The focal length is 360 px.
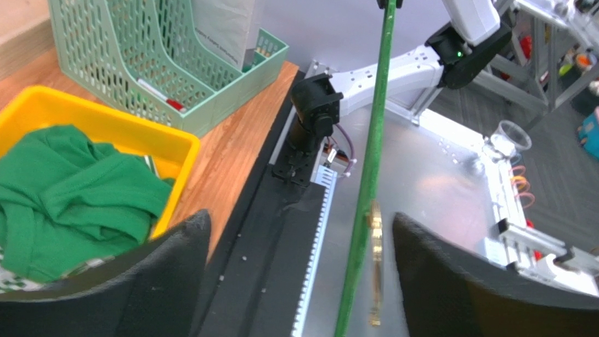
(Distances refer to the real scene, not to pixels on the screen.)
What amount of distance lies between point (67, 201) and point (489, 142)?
0.90m

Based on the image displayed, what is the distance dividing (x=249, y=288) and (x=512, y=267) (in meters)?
0.53

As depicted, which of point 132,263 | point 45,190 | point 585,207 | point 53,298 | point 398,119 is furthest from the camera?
point 585,207

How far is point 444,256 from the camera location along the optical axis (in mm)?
96

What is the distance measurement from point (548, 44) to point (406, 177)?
258.9 centimetres

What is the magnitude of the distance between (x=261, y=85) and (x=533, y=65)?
3.02 meters

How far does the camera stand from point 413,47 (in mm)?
819

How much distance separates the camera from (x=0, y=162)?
1.257 ft

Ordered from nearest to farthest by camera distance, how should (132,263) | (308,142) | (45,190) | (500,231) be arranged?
(132,263) → (45,190) → (308,142) → (500,231)

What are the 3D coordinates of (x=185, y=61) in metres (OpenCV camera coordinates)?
(-0.215, -0.200, 0.671)

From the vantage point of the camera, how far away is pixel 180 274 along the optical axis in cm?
11.3

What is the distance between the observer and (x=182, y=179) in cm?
49.2

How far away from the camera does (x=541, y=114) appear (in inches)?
107.17

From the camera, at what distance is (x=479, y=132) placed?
2525 millimetres

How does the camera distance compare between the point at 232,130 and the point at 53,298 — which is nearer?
the point at 53,298

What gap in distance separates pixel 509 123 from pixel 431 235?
35.05 inches

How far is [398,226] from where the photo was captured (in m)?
0.14

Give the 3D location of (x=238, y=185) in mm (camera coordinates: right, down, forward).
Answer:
(-102, 29, 598)

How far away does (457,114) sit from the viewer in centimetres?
256.2

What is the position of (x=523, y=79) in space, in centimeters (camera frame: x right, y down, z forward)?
(185.4, -73.2, 291.6)

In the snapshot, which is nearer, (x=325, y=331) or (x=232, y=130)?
(x=325, y=331)

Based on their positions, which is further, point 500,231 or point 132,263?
point 500,231

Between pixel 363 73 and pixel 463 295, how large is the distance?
0.56 metres
